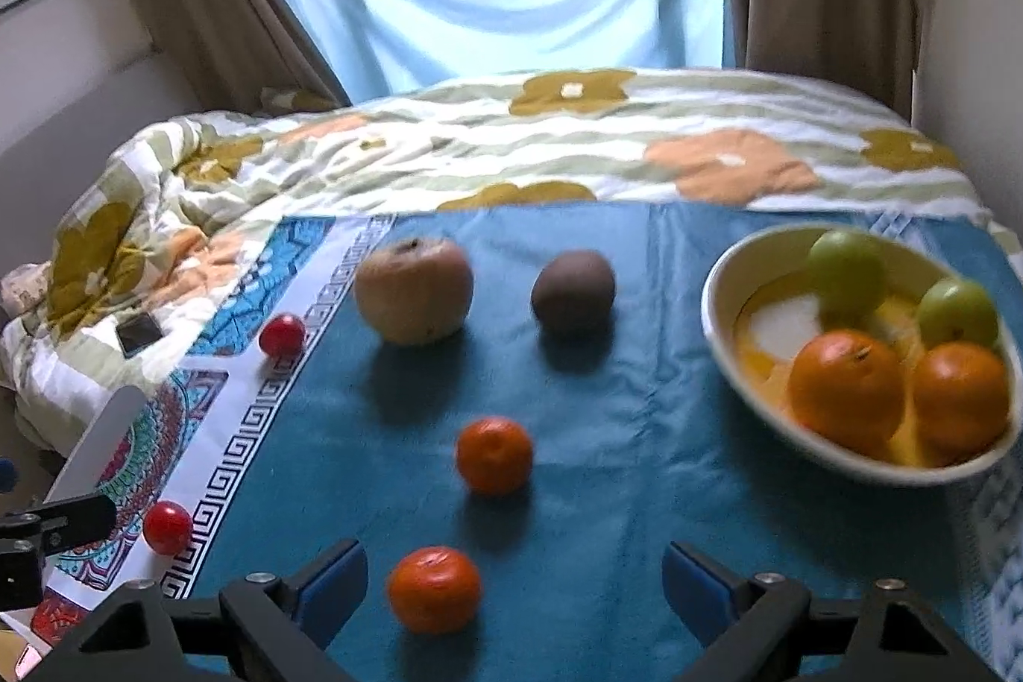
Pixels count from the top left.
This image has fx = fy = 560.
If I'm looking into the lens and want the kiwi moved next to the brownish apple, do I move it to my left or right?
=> right
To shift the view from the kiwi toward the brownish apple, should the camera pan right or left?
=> left
